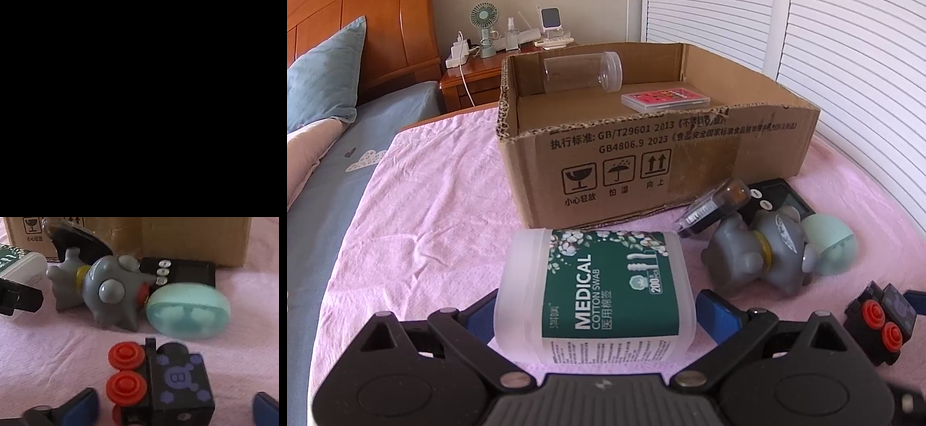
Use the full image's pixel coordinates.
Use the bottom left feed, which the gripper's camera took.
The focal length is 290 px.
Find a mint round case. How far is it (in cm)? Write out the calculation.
Location: (186, 310)
Opposite edges: (144, 311), (231, 311)
Apparent size = 231 - 144 = 87 px
True size ≈ 5.9 cm
Depth = focal length · true size / apparent size = 290 · 5.9 / 87 = 19.7 cm
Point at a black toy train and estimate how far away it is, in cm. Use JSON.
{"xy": [171, 392], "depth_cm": 13.2}
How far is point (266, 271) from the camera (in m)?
0.275
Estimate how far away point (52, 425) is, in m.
0.080
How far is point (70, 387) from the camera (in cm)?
16.5
